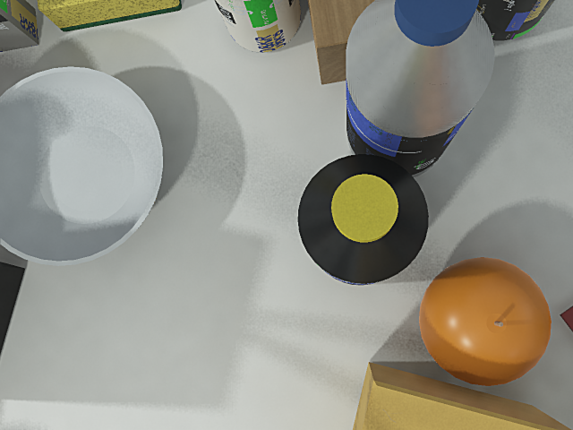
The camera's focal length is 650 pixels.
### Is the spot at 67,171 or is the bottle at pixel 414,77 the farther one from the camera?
the spot at 67,171

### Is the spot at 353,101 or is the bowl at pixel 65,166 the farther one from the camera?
the bowl at pixel 65,166

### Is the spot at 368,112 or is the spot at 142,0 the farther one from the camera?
the spot at 142,0

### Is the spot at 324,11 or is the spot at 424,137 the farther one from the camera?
the spot at 324,11

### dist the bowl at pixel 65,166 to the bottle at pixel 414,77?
0.281 m

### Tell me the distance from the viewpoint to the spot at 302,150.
0.447 m

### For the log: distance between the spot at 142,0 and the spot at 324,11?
0.137 m

